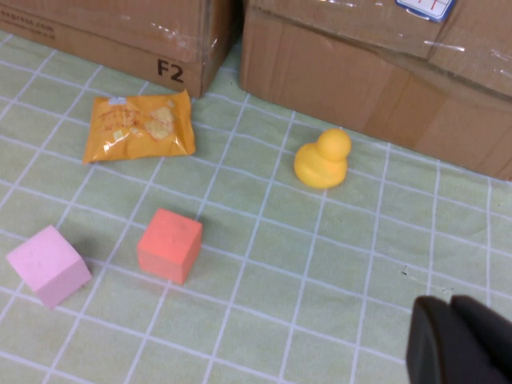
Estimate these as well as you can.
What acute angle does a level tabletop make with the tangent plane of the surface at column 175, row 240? 3 degrees
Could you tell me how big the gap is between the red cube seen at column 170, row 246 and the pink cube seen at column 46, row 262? 3 cm
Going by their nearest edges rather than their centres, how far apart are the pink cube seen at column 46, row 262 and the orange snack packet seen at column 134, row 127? 8 cm
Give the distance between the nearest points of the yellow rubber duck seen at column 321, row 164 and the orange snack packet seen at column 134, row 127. 9 cm
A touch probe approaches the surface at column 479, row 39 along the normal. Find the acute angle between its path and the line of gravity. 89 degrees
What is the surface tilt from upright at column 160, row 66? 2 degrees
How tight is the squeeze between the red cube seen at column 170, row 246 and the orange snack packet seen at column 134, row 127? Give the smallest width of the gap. 7 cm
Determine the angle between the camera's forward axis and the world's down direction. 36 degrees
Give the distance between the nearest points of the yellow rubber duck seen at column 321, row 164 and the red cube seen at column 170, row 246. 11 cm
